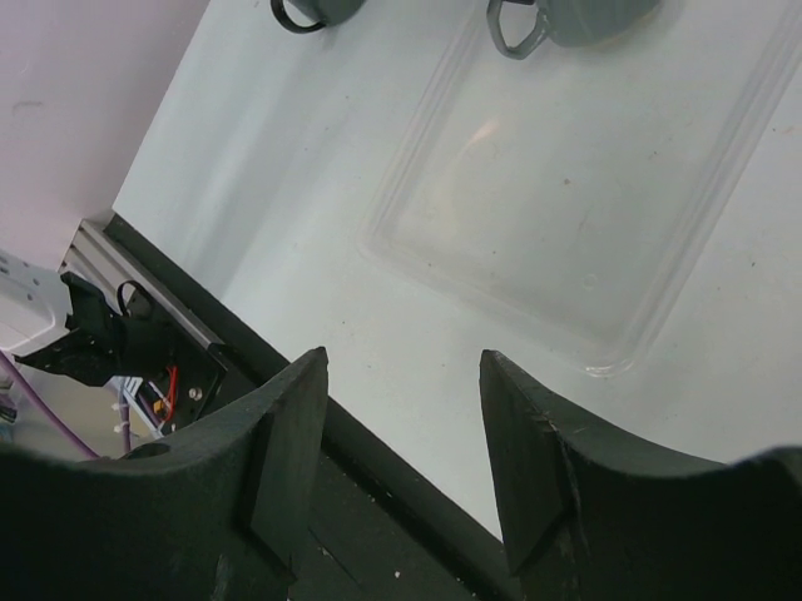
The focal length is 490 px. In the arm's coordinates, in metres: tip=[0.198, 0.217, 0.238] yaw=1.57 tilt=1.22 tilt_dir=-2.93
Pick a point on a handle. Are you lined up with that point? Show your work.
Handle: at (533, 40)
Going straight down, the gripper lands at: (571, 404)
Offset right in the image ≈ 0.005 m (as if seen from straight overhead; perspective puts the point's pixel left of the landing spot)
Offset up in the image ≈ 0.273 m
Image right, in the arm's axes = (cos(yaw), sin(yaw)) = (cos(1.57), sin(1.57)) = (0.001, 1.000)
Image up, in the arm's axes = (-sin(yaw), cos(yaw)) = (-1.000, 0.001)
Move = offset right * image right + offset up * image up = 0.005 * (0.001, 1.000) + 0.273 * (-1.000, 0.001) = (-0.273, 0.005) m
New position = tip + move = (0.198, 0.217) + (-0.273, 0.005) = (-0.075, 0.222) m
Length of the move = sqrt((-0.273)^2 + 0.005^2) = 0.273 m
Lined up (within 0.02 m)? 0.273 >= 0.02, so no
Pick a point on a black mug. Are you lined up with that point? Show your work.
Black mug: at (572, 24)
Going straight down, the gripper lands at: (571, 404)
Offset right in the image ≈ 0.039 m
Offset up in the image ≈ 0.243 m
Image right, in the arm's axes = (cos(yaw), sin(yaw)) = (cos(1.57), sin(1.57)) = (0.001, 1.000)
Image up, in the arm's axes = (-sin(yaw), cos(yaw)) = (-1.000, 0.001)
Move = offset right * image right + offset up * image up = 0.039 * (0.001, 1.000) + 0.243 * (-1.000, 0.001) = (-0.243, 0.039) m
New position = tip + move = (0.198, 0.217) + (-0.243, 0.039) = (-0.045, 0.256) m
Length of the move = sqrt((-0.243)^2 + 0.039^2) = 0.246 m
Lined up (within 0.02 m)? 0.246 >= 0.02, so no
